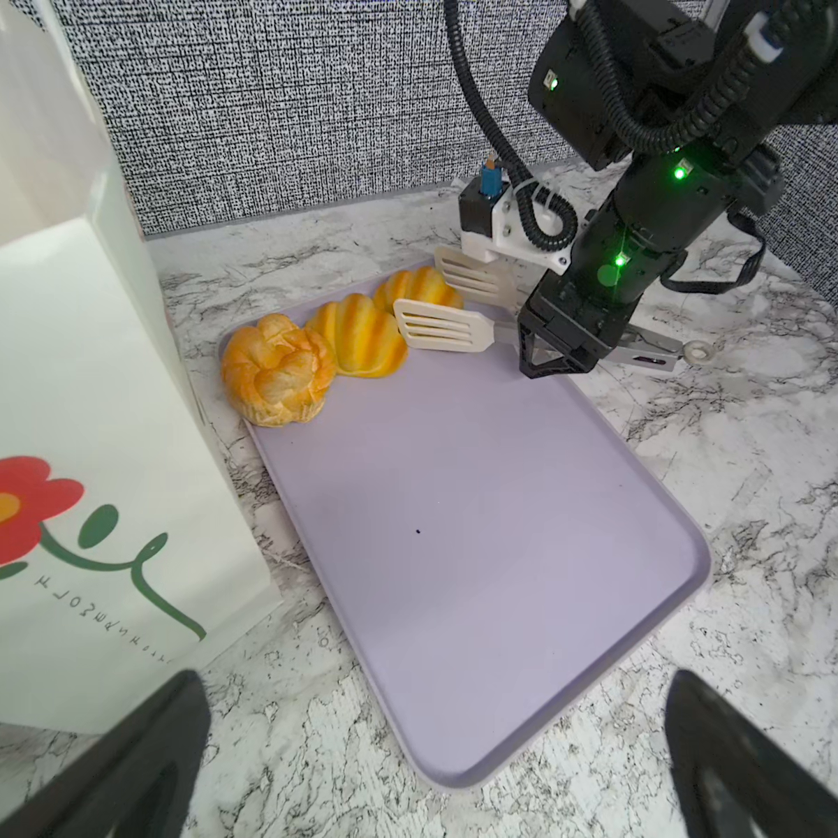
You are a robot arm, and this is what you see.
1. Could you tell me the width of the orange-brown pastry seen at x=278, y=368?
8.2 centimeters
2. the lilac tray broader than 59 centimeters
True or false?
false
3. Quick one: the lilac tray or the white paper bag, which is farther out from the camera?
the lilac tray
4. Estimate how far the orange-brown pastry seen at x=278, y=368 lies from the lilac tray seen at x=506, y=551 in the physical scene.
21.2 centimeters
